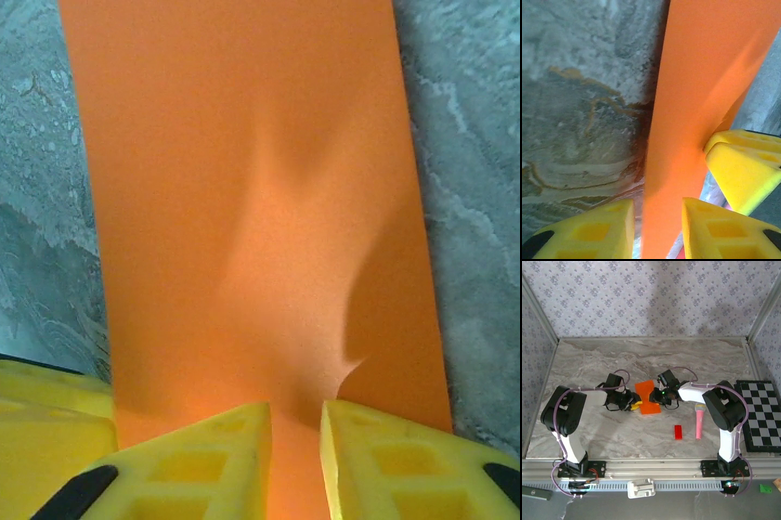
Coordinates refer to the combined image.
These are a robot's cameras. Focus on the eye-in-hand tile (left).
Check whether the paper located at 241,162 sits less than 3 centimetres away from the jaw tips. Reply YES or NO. NO
